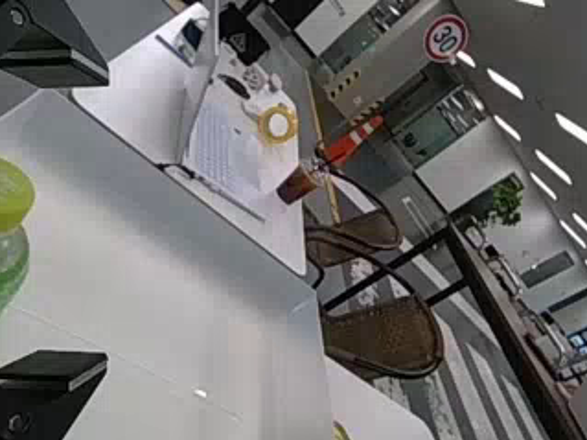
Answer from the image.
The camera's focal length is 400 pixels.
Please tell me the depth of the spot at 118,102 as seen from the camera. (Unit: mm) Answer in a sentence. Looking through the camera, the spot at 118,102 is about 758 mm away.
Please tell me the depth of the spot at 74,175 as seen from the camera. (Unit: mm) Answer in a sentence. Looking through the camera, the spot at 74,175 is about 361 mm away.
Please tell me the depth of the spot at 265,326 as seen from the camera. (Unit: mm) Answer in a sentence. Looking through the camera, the spot at 265,326 is about 481 mm away.
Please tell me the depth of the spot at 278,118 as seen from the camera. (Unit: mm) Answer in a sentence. Looking through the camera, the spot at 278,118 is about 1371 mm away.
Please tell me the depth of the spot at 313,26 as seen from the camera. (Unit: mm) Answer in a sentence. Looking through the camera, the spot at 313,26 is about 8215 mm away.
